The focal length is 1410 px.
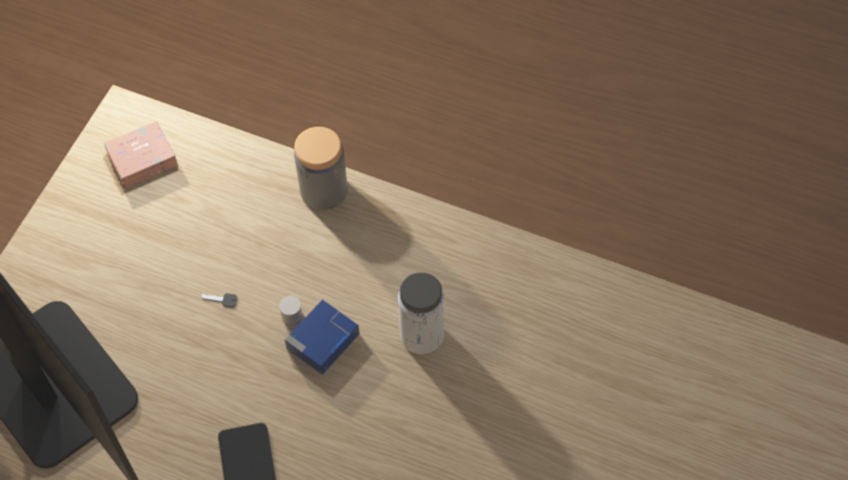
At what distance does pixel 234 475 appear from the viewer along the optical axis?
191.4 cm

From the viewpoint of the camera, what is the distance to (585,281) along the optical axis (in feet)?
6.786

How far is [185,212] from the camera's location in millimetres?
2136

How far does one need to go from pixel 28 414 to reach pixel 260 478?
1.121ft

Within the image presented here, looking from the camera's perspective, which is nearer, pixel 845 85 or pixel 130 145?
pixel 130 145

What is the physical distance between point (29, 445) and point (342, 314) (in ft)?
1.532

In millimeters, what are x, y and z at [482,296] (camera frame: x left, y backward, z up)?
(-85, -2058, -82)

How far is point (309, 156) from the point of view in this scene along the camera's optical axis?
2034 mm

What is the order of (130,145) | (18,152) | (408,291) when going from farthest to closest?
(18,152), (130,145), (408,291)

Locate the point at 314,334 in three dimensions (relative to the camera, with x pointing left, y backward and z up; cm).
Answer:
(15.5, -199.7, -13.4)

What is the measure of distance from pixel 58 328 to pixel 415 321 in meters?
0.526

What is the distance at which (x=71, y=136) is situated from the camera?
3.133m

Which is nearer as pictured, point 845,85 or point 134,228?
point 134,228

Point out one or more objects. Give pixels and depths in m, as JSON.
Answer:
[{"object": "jar", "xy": [421, 313], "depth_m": 1.903}]

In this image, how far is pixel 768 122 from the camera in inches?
123.23

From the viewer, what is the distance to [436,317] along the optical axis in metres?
1.925

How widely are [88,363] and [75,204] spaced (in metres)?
0.278

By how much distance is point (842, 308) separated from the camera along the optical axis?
9.493 ft
